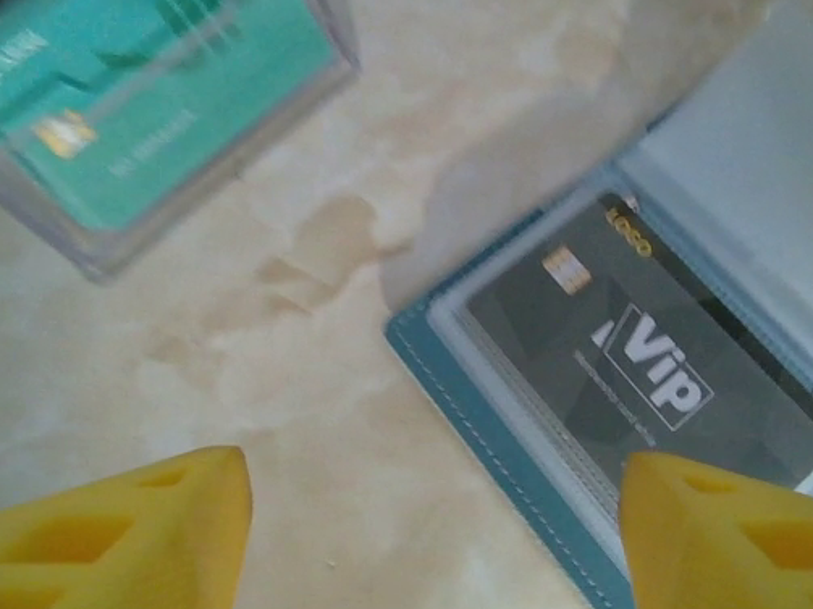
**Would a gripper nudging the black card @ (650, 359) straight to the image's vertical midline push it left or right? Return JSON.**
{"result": "left"}

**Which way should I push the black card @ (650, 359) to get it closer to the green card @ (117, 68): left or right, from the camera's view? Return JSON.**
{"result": "left"}

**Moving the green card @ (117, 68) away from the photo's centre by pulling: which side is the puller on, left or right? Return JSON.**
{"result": "left"}

